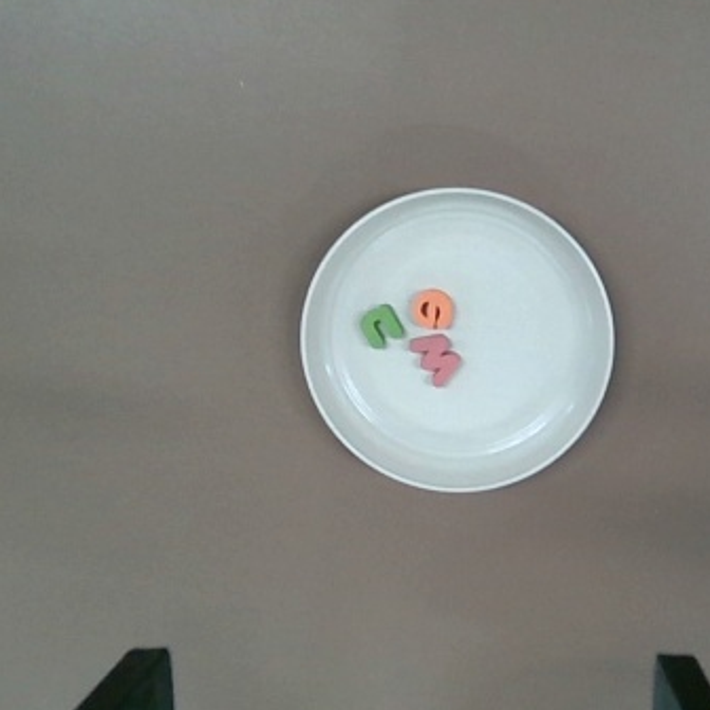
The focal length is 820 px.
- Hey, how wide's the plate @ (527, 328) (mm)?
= 198
